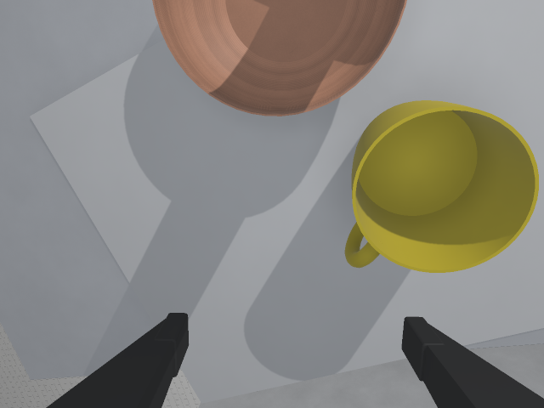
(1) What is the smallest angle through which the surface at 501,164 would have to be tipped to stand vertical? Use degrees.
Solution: ~2°
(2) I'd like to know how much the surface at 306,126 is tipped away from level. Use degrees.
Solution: ~0°
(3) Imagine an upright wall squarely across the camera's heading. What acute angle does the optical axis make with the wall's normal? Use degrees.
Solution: ~68°
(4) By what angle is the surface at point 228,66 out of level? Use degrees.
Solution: ~40°
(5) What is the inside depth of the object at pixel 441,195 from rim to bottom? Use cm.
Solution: ~8 centimetres
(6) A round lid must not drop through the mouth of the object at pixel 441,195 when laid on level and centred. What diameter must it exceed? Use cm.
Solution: ~9 centimetres
